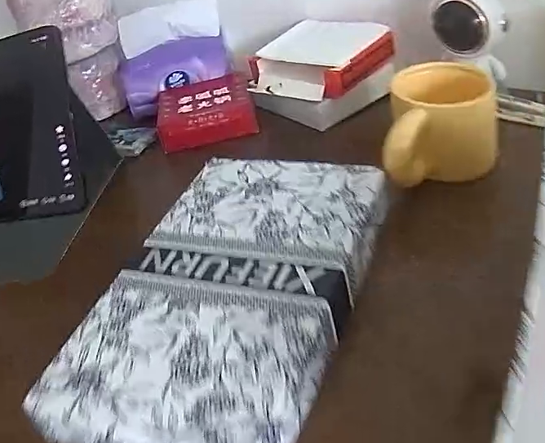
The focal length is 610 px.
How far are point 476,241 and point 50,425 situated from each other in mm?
322

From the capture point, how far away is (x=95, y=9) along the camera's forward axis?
2.238 ft

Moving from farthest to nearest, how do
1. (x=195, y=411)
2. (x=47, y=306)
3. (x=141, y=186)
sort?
(x=141, y=186) > (x=47, y=306) > (x=195, y=411)

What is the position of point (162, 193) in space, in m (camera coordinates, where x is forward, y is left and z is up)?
(0.581, 0.105, 0.028)

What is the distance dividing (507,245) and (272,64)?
313 mm

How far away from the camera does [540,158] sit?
19.95 inches

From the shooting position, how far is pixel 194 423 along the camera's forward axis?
1.010 ft

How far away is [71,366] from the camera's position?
35.8cm

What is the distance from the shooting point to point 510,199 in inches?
18.43

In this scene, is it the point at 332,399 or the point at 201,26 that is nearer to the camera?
the point at 332,399

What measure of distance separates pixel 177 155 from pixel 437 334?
36.5cm

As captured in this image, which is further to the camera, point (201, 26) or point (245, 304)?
point (201, 26)

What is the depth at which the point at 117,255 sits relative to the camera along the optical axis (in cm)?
51.2

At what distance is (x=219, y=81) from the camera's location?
662 millimetres

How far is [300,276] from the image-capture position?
38.8 cm

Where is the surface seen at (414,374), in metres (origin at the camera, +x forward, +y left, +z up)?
(0.349, -0.086, -0.089)

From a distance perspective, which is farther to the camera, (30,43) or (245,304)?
(30,43)

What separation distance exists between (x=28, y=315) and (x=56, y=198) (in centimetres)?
14.5

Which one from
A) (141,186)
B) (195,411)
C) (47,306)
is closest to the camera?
(195,411)

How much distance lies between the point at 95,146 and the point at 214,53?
177 mm

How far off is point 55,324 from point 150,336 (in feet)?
0.427

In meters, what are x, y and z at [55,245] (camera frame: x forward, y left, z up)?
(0.544, 0.203, -0.019)

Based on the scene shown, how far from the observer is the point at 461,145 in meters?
0.479
